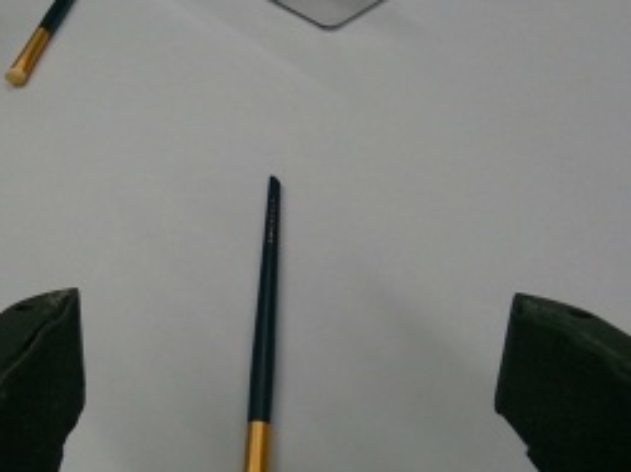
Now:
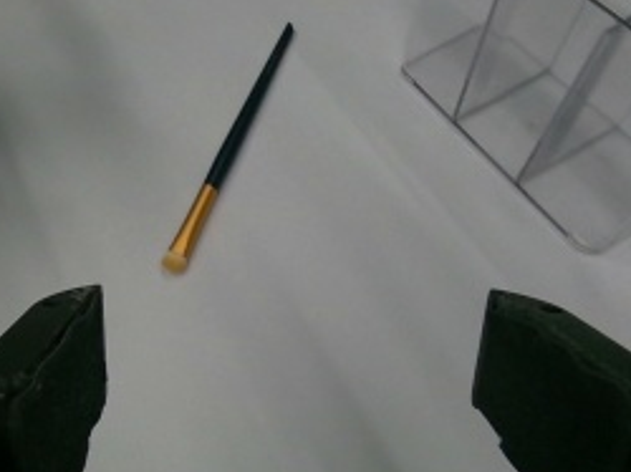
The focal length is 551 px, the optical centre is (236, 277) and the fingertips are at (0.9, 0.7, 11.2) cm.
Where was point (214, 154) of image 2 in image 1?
[48, 7]
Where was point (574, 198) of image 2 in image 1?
out of view
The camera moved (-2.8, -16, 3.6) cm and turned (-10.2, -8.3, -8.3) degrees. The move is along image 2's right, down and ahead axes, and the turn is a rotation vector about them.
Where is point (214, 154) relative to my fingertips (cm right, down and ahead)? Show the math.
Same point in image 1: (48, 7)
Lens distortion: small
Corrected for the turn = (48, 7) rotated by (10.2, 8.3, 8.3) degrees = (168, -137)
Disparity in y = -137 − 154 = -291 px
Pixels from centre = -137 − 277 = -414 px
Depth = (focal length × move down − pixels from centre × move ahead) / disparity = (551 × (-16) − (-414) × 3.6) / (-291) = (-8816 − (-1490.4)) / (-291) = -7325.6 / (-291) = 25.2 cm
Right of the camera = (x − centre x) × depth / focal length = (214 − 236) × 25.2 / 551 = -1.0 cm
Down from the camera = (y − centre y) × depth / focal length = (154 − 277) × 25.2 / 551 = -5.6 cm
Offset = (right, down, depth) − fingertips = (-1.0, -5.6, 25.2) − (0.9, 0.7, 11.2) = (-1.9, -6.3, 14.0) cm
Between the fingers? no
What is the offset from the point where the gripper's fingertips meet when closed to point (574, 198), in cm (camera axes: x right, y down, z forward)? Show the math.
Same point in image 1: out of view, so can't triangulate
Estimated depth ≈ 21.9 cm
Right of the camera ≈ 13.6 cm
Down from the camera ≈ -3.2 cm
Offset = (right, down, depth) − fingertips = (13.6, -3.2, 21.9) − (0.9, 0.7, 11.2) = (12.7, -3.9, 10.7) cm
Between the fingers? no
